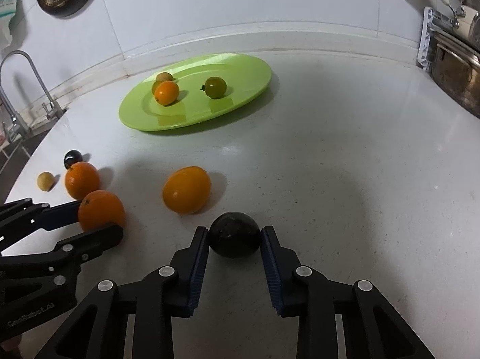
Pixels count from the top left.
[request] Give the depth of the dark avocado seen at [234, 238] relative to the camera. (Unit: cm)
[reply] 10.8 centimeters
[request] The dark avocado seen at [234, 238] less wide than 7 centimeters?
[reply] yes
